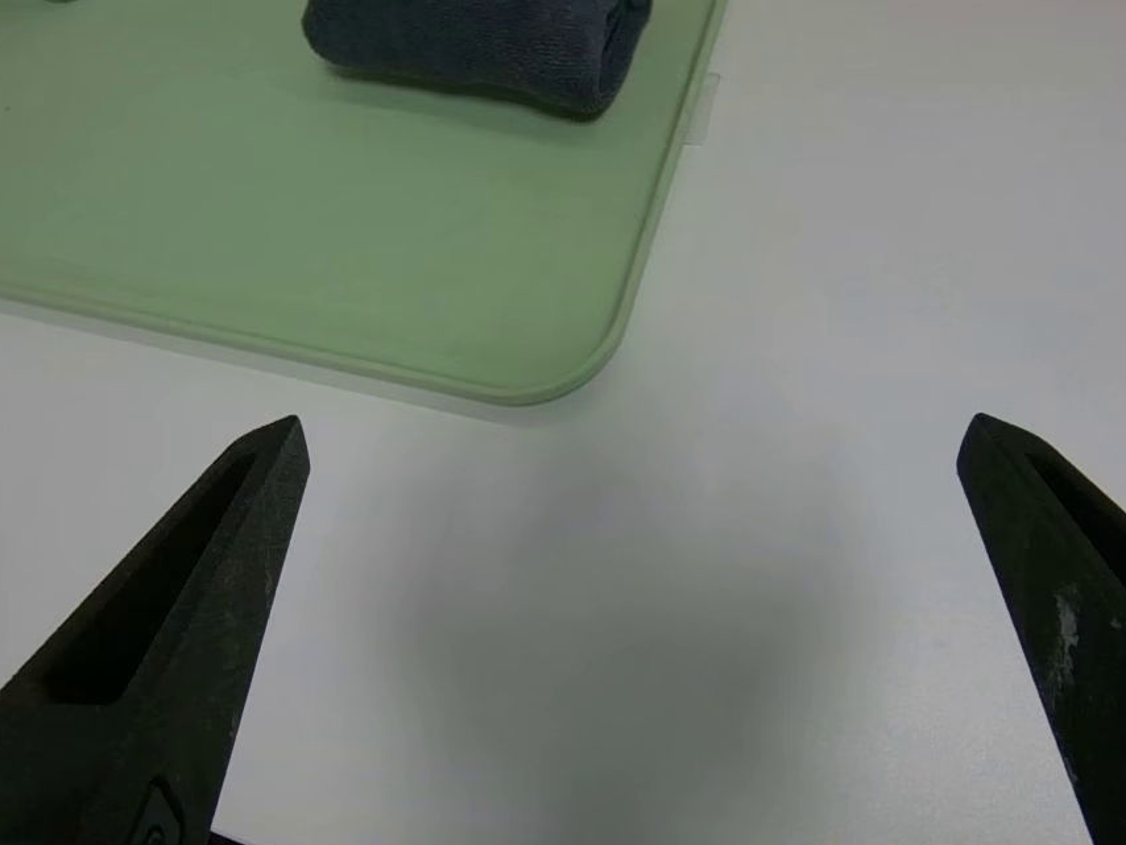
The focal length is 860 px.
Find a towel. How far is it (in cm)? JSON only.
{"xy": [534, 48], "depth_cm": 27.2}
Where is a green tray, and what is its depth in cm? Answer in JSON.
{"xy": [112, 160], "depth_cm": 33.6}
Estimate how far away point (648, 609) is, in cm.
24.2
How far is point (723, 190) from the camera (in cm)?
28.3
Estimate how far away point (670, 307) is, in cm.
27.2
